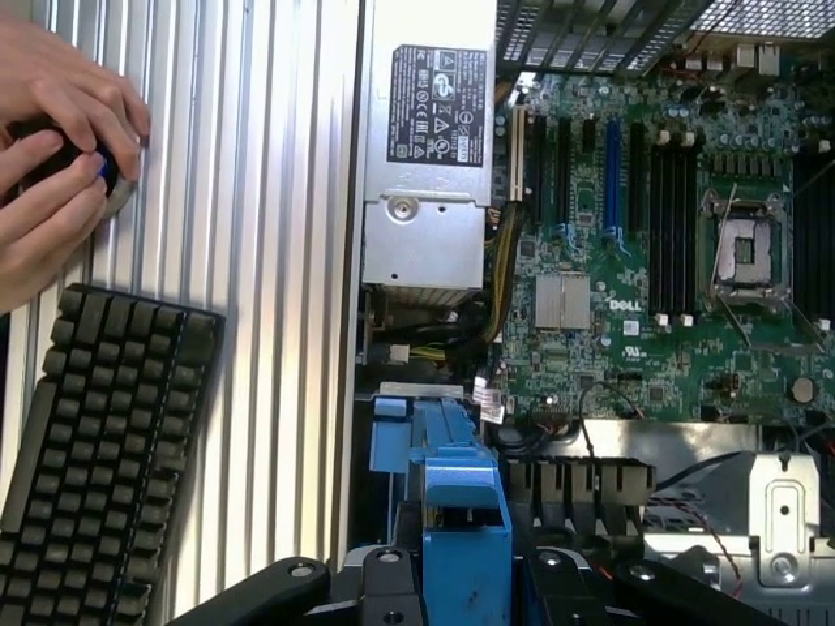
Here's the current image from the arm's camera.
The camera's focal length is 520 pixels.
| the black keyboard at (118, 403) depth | 0.38 meters |
